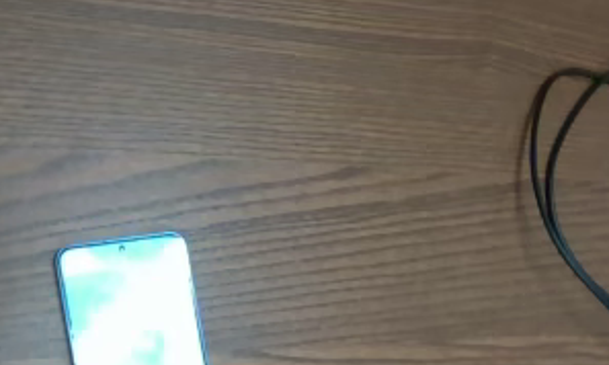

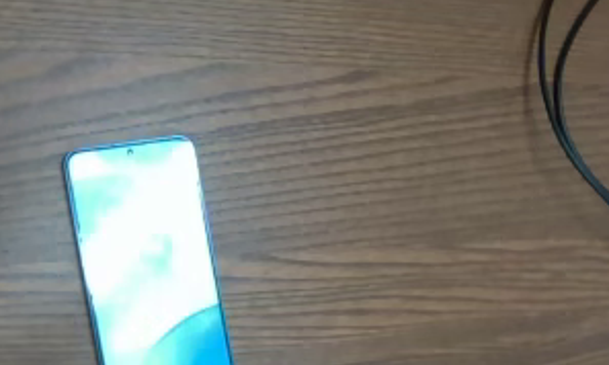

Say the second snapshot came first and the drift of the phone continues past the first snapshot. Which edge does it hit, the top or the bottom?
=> the bottom
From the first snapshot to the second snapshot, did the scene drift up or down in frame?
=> up
